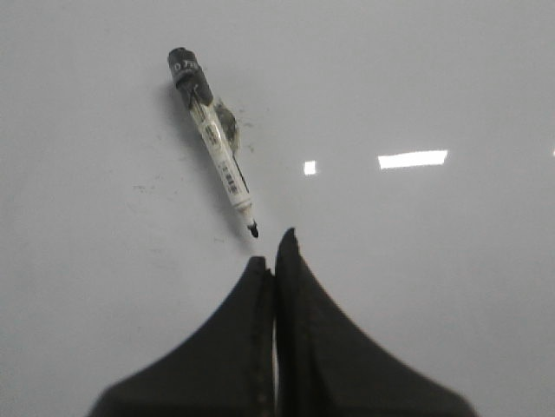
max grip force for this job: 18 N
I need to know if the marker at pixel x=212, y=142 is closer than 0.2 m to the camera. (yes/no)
No
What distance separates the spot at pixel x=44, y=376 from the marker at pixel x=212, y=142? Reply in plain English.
It's about 0.211 m.
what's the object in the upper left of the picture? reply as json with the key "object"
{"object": "marker"}
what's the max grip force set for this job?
18 N
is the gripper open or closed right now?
it's closed
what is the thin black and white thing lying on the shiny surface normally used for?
it's normally used for writing or drawing.
